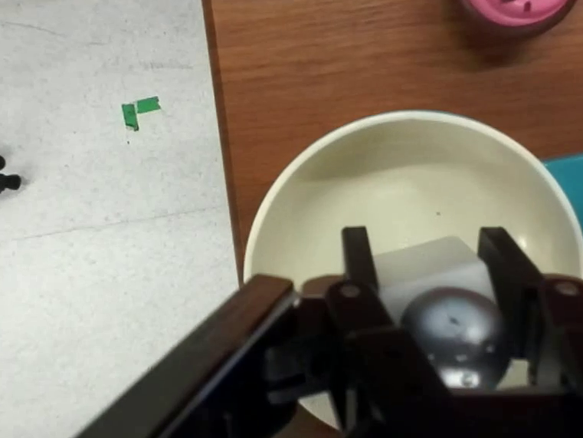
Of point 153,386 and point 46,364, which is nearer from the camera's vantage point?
point 153,386

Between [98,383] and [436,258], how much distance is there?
1.069m

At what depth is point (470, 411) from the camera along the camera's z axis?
8.9 cm

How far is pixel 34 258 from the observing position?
1.078m

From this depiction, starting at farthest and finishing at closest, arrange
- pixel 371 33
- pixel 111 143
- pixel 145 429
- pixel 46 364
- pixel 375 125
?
pixel 46 364 → pixel 111 143 → pixel 371 33 → pixel 375 125 → pixel 145 429

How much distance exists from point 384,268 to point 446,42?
134 mm

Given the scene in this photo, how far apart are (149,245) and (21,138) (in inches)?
11.77

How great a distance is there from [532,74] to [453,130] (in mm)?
72

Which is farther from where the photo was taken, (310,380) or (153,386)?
(310,380)

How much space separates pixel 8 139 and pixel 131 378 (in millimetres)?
492

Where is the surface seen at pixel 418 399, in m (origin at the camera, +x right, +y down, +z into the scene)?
(0.019, 0.028, 0.085)

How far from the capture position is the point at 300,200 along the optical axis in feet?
0.746

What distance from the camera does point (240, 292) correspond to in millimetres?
122

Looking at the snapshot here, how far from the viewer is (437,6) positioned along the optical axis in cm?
24.3

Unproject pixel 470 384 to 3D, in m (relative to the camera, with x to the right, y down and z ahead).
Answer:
(0.042, 0.039, 0.131)

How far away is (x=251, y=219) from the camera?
0.270 metres

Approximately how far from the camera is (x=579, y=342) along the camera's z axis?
0.098 metres

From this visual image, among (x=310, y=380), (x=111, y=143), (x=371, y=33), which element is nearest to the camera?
(x=310, y=380)

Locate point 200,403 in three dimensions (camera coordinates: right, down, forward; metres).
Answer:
(-0.015, 0.030, 0.092)

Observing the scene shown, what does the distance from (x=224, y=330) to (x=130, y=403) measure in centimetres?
2.3

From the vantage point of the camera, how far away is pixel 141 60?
0.994 metres

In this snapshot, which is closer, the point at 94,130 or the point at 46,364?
the point at 94,130

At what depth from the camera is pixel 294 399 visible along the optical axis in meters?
0.123
